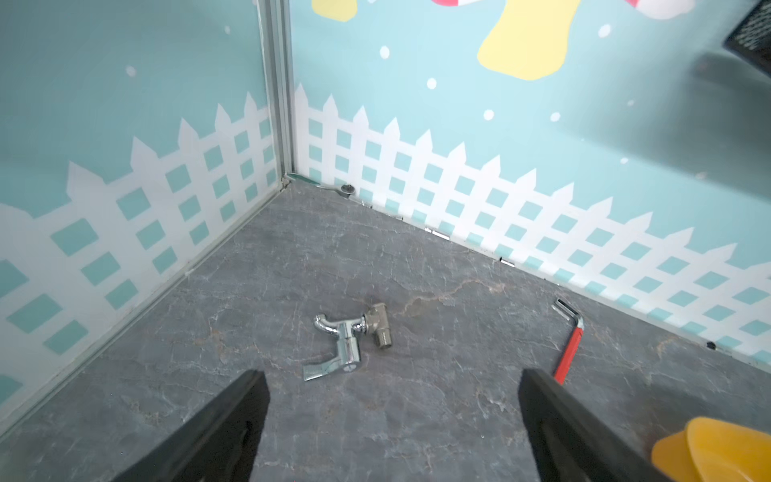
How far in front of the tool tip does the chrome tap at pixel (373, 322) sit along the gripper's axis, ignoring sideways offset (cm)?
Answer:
Approximately 20.1 centimetres.
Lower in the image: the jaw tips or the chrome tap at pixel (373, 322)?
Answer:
The jaw tips are lower in the image.
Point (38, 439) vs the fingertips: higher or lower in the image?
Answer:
Point (38, 439) is lower in the image.
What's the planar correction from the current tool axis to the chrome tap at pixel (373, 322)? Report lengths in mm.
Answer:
The gripper should go 18 millimetres left and 164 millimetres down.
